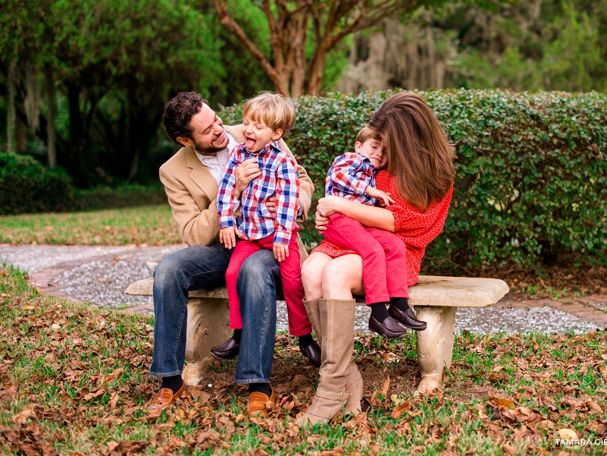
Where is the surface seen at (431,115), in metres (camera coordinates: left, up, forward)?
(-0.71, 0.62, 2.99)

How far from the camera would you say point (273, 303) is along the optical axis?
2.79 m

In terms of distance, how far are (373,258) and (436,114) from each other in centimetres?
249

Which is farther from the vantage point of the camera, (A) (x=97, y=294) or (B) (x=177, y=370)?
(A) (x=97, y=294)

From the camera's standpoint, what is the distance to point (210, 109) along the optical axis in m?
3.16

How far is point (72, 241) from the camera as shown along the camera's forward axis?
840 centimetres

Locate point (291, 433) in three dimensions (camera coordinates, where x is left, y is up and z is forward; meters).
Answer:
(0.06, -0.93, 2.46)

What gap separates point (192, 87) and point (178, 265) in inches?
492

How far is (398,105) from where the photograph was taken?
9.66 feet

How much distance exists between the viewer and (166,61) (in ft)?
43.1

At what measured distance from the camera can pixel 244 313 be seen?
2.76 m

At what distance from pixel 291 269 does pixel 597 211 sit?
3.61 m

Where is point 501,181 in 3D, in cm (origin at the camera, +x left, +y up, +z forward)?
(-178, 42, 488)

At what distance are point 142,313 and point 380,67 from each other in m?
17.0

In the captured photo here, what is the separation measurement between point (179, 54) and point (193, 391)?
1138 centimetres

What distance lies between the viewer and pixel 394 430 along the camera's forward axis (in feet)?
8.18

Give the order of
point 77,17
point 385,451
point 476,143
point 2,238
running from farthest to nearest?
point 77,17
point 2,238
point 476,143
point 385,451

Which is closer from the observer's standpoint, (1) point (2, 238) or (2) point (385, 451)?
(2) point (385, 451)

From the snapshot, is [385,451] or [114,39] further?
[114,39]

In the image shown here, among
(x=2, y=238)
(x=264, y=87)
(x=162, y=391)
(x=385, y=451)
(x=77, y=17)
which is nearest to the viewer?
(x=385, y=451)

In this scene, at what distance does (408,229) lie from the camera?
115 inches

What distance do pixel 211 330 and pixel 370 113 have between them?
8.43 feet

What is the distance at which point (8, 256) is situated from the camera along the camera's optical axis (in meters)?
7.03
